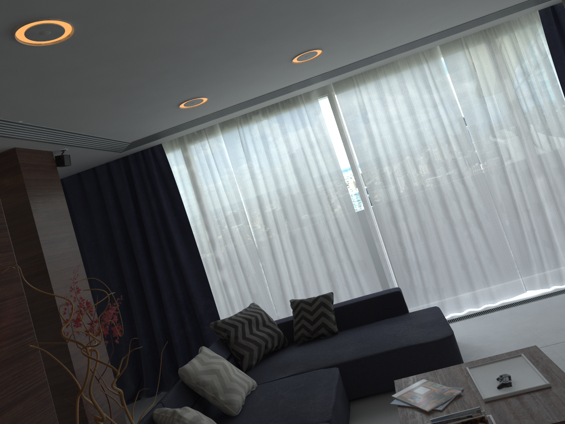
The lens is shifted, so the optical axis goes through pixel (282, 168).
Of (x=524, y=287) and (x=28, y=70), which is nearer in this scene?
(x=28, y=70)

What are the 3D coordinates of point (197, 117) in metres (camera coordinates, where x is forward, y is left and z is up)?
(4.63, 0.81, 0.49)

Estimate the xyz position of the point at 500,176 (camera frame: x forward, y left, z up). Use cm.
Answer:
(471, -211, -8)

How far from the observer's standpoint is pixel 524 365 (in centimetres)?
247

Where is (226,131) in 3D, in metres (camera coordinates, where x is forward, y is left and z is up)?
(5.26, 0.60, 0.40)

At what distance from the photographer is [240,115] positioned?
5.24 meters

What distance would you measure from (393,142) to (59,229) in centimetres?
316

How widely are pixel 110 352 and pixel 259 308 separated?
2014 millimetres

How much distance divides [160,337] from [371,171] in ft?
9.30

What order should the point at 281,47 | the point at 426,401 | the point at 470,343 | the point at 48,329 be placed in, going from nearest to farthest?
the point at 426,401 → the point at 281,47 → the point at 48,329 → the point at 470,343

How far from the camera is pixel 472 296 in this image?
470 cm

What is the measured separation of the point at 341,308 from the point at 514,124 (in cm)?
240

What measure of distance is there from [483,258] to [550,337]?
4.05ft

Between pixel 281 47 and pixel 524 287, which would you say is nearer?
pixel 281 47

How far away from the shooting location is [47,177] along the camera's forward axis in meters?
4.05

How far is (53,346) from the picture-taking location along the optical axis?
3.66m

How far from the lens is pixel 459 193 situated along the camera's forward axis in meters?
4.80

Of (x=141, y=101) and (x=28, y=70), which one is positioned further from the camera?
(x=141, y=101)

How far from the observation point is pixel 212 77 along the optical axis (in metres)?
3.60

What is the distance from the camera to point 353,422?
3208mm

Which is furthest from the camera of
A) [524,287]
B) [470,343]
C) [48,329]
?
[524,287]

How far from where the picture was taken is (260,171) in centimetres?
519

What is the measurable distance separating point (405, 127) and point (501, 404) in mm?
3101
